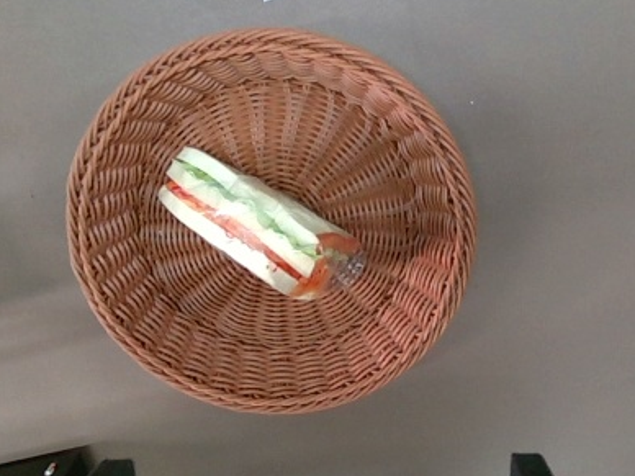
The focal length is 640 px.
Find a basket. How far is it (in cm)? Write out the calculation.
Pixel: (414, 298)
Edges: (66, 221), (475, 221)
Size in pixels = 475 - 66 = 409 px
Physical size ~ 29.3 cm
Distance from the camera = focal length * physical size / size in pixels = 640 * 29.3 / 409 = 45.8 cm
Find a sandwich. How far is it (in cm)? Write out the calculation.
Pixel: (256, 223)
Edges: (237, 263), (279, 193)
Size in pixels = sqrt((279 - 237)**2 + (263 - 193)**2) = 82 px
Physical size ~ 5.6 cm
Distance from the camera = focal length * physical size / size in pixels = 640 * 5.6 / 82 = 43.7 cm
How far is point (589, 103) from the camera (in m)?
0.496
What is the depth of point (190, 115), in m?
0.473
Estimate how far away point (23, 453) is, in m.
0.571
